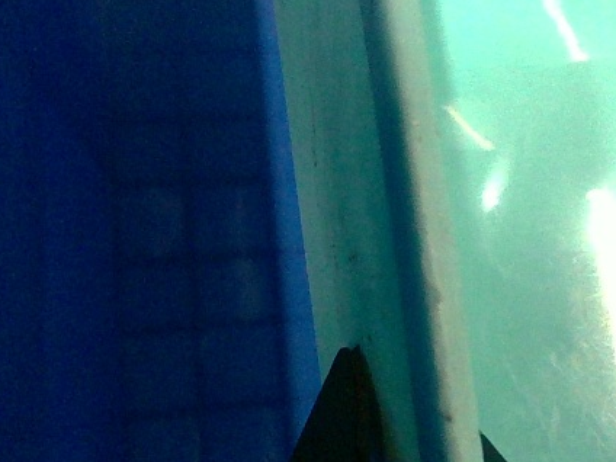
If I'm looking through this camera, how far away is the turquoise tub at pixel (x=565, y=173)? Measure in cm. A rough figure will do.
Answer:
16
